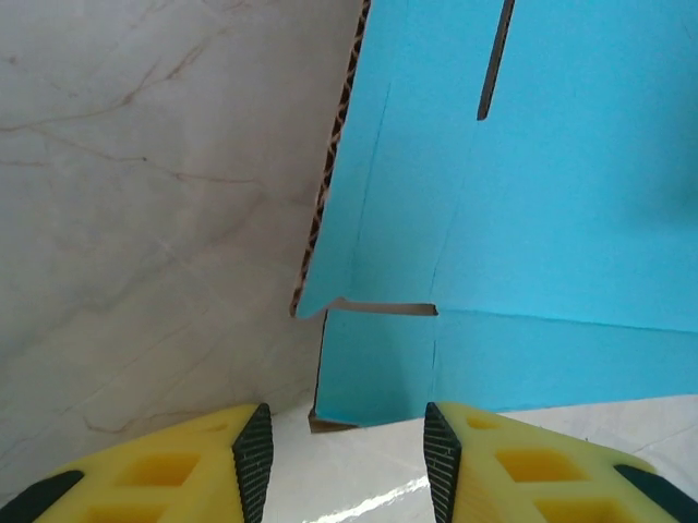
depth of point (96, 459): 0.065m.
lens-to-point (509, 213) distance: 0.115m.
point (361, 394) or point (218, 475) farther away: Point (361, 394).
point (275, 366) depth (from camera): 0.091m.
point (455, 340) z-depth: 0.112m.
